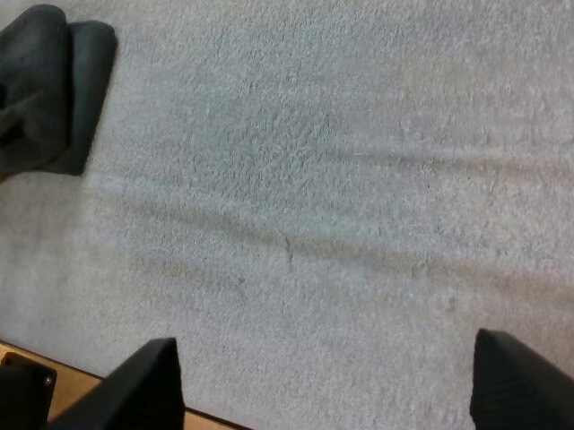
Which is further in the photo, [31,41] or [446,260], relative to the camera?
[31,41]

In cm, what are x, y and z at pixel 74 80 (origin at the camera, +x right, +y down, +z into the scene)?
(-21.4, -14.0, 53.8)

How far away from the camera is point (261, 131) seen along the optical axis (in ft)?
1.437

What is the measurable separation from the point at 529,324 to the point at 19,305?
18.39 inches

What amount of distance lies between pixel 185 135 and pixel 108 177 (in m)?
0.094

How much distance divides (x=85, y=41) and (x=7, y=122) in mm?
109

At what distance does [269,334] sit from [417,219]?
137 mm

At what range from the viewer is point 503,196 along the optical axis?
0.341 metres

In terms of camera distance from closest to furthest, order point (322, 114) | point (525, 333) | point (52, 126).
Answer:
point (525, 333)
point (322, 114)
point (52, 126)

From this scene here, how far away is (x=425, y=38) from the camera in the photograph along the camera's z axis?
1.258 ft

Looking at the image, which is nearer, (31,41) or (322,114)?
(322,114)

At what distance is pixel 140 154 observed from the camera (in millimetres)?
499

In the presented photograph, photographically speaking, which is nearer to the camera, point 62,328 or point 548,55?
point 548,55

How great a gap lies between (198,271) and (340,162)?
5.79 inches

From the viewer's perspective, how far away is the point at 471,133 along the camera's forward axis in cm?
35.7

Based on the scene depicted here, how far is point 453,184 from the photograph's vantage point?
35.7 cm

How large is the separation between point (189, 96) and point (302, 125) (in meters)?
0.121

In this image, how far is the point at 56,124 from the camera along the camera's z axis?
0.530 m

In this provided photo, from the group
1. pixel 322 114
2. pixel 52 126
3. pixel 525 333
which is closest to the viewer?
pixel 525 333

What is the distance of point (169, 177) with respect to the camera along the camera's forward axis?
1.566 feet

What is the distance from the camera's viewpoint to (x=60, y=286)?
52.1 centimetres

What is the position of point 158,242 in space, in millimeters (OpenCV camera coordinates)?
(-117, 16, 471)

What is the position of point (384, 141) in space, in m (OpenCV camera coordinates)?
(0.064, -0.058, 0.385)
